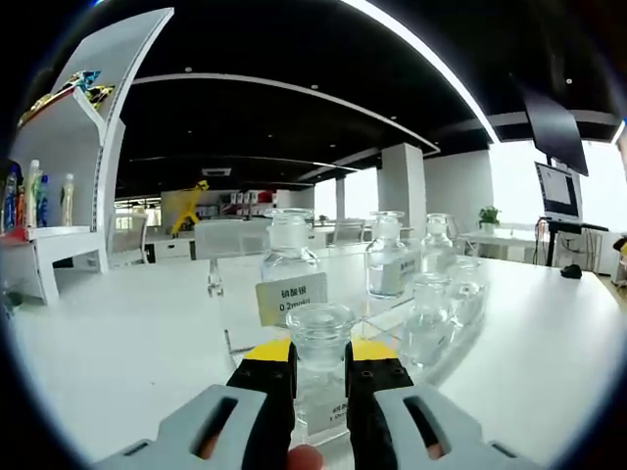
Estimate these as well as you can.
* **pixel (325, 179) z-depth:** 19 ft
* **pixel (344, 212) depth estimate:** 19 ft
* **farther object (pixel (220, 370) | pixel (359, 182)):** Pixel (359, 182)
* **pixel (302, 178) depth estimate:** 18 ft
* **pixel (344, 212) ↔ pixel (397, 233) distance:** 19 ft
